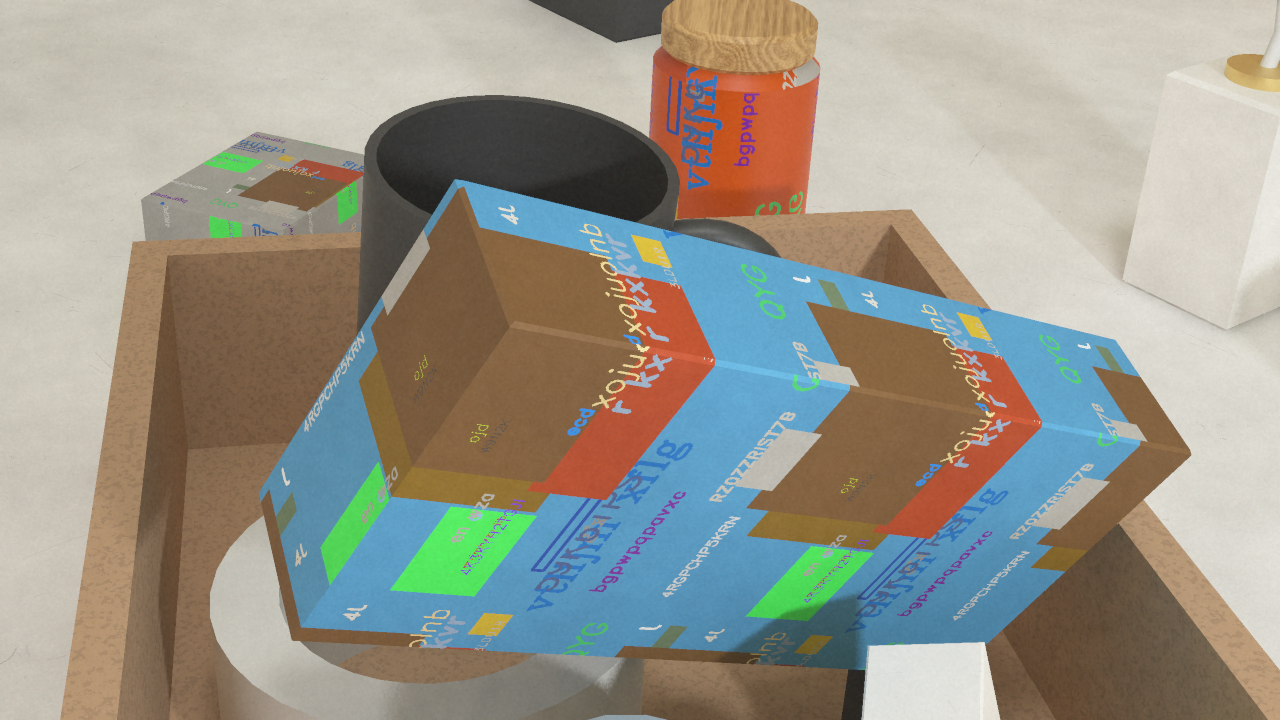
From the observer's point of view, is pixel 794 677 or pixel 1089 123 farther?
pixel 1089 123

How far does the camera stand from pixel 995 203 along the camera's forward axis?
76.6cm

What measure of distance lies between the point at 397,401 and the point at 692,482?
0.196ft

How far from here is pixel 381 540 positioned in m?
0.296

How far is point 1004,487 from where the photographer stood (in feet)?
1.163

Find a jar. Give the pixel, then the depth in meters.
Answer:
(736, 104), 0.631 meters

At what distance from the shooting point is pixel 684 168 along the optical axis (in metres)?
0.650

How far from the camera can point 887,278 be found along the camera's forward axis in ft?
1.863

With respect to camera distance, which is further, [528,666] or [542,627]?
[528,666]

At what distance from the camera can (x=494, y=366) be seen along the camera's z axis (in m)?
0.271

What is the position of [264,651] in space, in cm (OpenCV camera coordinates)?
(-8.9, 6.9, 39.2)

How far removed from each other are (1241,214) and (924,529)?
34.7 centimetres

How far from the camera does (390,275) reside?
15.75 inches

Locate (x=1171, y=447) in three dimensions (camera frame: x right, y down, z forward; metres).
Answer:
(0.118, 0.019, 0.366)

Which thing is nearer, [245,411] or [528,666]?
[528,666]

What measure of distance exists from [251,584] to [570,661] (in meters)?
0.085

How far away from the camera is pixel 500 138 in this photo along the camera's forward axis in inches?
17.66

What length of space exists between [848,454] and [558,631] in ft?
0.231
